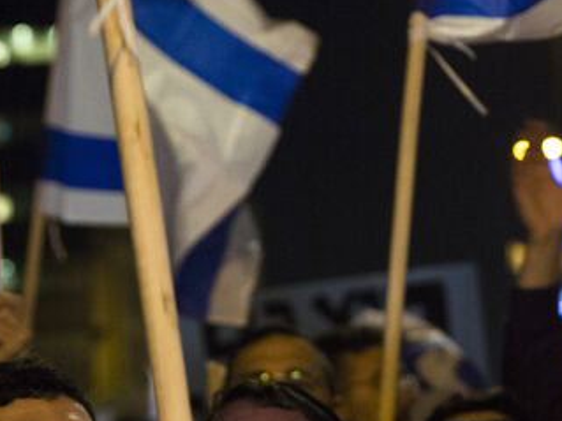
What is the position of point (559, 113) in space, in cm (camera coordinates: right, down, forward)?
(170, -59, 1131)

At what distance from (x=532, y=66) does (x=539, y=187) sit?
7.29 m

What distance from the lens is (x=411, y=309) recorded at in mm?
9677

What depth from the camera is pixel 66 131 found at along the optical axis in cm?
727

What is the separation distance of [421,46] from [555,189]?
64cm

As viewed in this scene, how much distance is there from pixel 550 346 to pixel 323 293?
477 centimetres

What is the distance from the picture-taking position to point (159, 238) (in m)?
2.72

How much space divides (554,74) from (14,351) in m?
6.07

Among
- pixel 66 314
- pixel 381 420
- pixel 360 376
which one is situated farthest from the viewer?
pixel 66 314

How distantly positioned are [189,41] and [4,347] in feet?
4.72

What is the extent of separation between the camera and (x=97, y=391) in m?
69.1

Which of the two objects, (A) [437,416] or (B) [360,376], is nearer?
(A) [437,416]

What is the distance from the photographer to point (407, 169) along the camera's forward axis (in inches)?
207

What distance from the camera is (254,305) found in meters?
9.73

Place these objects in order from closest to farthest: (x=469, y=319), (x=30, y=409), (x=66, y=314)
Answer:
(x=30, y=409) → (x=469, y=319) → (x=66, y=314)

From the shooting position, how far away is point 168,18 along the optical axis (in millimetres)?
6867

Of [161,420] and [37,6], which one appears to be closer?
[161,420]

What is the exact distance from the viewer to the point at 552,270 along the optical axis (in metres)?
4.95

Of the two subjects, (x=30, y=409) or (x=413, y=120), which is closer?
(x=30, y=409)

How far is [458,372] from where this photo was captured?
8468 mm

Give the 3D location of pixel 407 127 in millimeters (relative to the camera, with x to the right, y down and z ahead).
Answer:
(357, -234, 5261)

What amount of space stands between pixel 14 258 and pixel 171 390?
7202 centimetres

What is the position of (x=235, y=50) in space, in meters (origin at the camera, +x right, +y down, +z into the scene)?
(-0.17, -0.59, 6.93)
